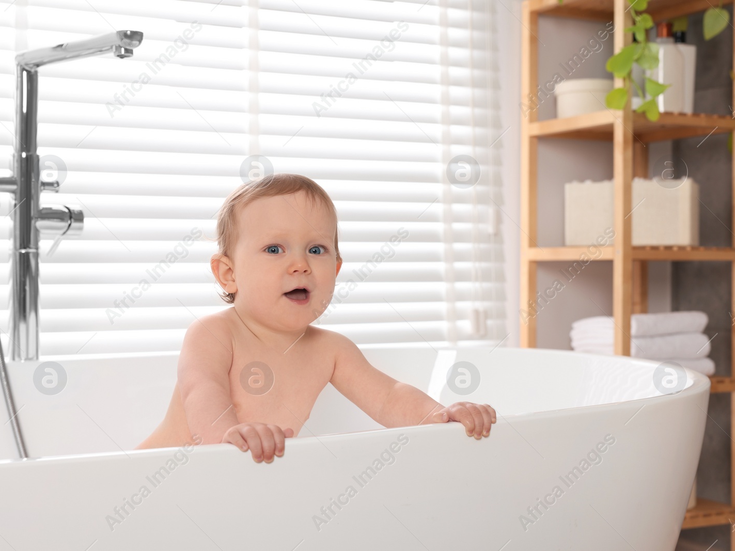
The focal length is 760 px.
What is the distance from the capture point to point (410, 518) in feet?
2.28

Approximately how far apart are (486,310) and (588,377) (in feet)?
2.00

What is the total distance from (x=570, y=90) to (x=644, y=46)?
23cm

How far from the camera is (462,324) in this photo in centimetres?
181

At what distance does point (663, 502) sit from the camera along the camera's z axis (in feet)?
2.83

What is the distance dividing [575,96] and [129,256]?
1056 mm

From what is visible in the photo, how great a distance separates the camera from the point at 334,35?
1.70 meters

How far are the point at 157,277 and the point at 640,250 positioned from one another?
1.00m

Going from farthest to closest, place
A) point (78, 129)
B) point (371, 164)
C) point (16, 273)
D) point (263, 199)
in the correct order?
point (371, 164) → point (78, 129) → point (16, 273) → point (263, 199)

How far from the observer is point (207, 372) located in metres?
0.88

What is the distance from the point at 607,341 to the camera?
1.67 m

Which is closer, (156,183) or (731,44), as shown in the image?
(156,183)

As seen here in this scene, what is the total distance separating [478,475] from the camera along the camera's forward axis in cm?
73

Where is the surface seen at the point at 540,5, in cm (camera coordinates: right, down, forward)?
(41, -63, 178)

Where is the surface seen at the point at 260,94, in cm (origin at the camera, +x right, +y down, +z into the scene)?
(-23, -39, 164)

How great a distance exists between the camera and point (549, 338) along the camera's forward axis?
1.91m

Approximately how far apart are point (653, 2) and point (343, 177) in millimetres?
834

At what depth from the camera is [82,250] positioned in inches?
58.0

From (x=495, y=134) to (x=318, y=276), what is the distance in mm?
1023

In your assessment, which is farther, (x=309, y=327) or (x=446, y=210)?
(x=446, y=210)

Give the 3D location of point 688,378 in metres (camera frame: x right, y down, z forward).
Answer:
(0.43, 0.14, 1.01)

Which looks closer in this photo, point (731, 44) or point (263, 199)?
point (263, 199)

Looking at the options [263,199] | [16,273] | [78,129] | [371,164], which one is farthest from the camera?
[371,164]
